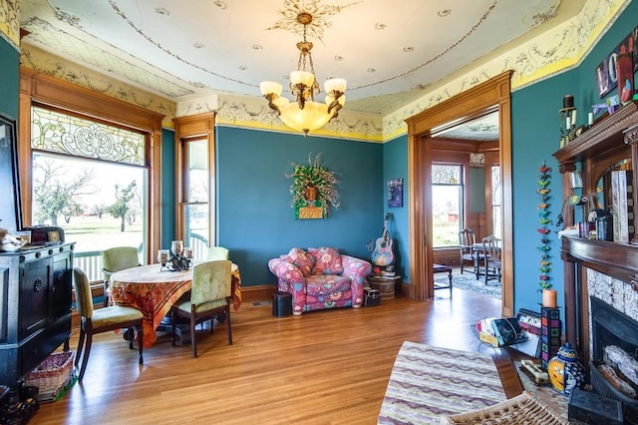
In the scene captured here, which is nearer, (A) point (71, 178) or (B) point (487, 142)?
(A) point (71, 178)

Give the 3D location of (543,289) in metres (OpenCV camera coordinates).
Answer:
(2.09, 0.72, 2.93)

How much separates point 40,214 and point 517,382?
531 cm

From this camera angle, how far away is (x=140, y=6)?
2.52 meters

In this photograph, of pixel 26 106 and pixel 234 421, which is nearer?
pixel 234 421

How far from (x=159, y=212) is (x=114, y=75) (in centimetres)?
200

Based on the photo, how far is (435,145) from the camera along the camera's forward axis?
7.97 m

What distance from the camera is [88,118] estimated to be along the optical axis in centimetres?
423

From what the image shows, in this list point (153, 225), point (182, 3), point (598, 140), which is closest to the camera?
point (598, 140)

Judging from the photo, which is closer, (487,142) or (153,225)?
(153,225)

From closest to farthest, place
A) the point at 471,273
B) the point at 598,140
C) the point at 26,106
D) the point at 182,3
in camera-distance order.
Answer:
the point at 598,140 → the point at 182,3 → the point at 26,106 → the point at 471,273

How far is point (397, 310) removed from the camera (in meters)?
4.61

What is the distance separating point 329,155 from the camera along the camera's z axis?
222 inches

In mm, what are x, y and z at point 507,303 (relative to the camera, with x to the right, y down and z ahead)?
(2181, 1053, 3645)

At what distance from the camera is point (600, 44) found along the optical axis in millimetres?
2492

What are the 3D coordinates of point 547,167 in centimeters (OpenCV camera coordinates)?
(228, -45, 315)

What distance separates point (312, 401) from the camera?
2371mm

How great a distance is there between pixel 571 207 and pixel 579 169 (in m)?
0.34

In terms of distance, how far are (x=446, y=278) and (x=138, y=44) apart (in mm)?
6580

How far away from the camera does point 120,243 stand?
4.70 m

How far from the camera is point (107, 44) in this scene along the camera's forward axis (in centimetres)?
330

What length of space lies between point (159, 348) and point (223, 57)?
10.4 feet

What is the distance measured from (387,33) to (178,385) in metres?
3.55
